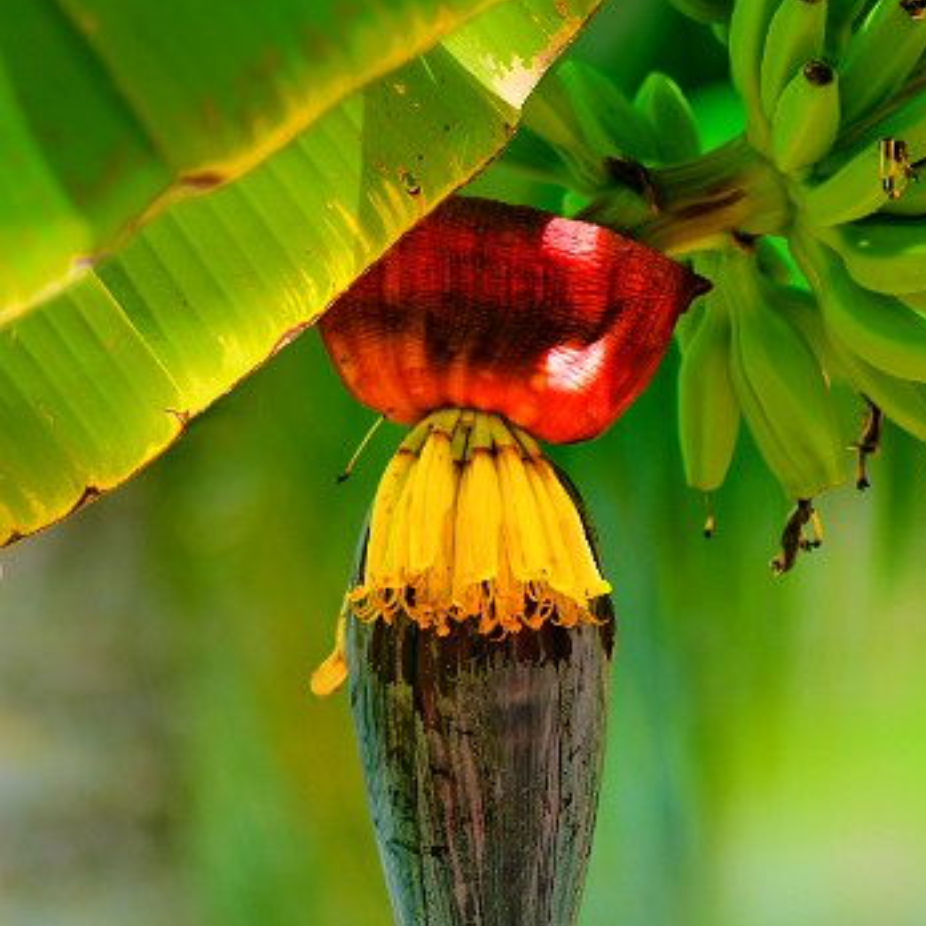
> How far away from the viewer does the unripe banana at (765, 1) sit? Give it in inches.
41.6in
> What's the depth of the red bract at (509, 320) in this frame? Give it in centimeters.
102.5cm
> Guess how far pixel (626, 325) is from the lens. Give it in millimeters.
1037mm
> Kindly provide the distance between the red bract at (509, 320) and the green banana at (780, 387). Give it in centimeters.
14.8cm
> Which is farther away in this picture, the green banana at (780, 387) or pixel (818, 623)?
Pixel (818, 623)
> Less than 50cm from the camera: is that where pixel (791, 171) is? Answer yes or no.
No
